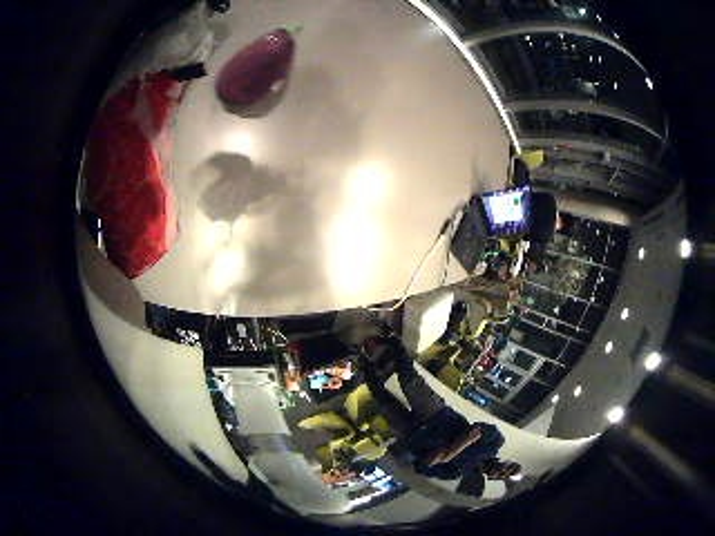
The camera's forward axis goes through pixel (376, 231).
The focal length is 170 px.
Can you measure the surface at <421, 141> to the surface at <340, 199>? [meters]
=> 0.273 m
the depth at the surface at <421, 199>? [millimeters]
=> 455 mm
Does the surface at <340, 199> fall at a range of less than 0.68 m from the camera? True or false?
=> true
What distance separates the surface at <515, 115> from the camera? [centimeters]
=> 201.2 cm
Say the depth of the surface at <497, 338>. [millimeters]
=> 4612 mm
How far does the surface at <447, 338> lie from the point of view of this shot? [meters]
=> 2.266 m
